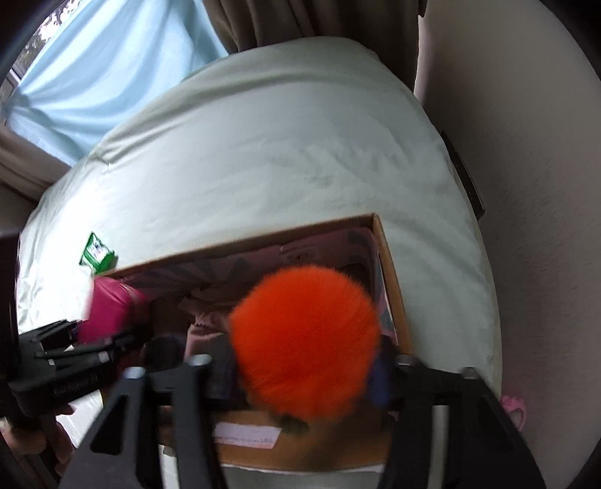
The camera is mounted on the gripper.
[request] between the surface at <272, 337> and the surface at <130, 187> which is further from camera
Return JSON.
[reply] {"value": "surface at <130, 187>"}
[request] Does the gap between the lens and the surface at <488, 212> exceed 590 millimetres? Return JSON.
[reply] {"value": false}
[request] Is it more than 300 millimetres from the camera to the surface at <350, 166>? Return JSON.
[reply] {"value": false}
[request] If I'm looking through this camera, how far away is the surface at <480, 249>? Answer in mm. Return JSON.
[reply] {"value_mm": 192}
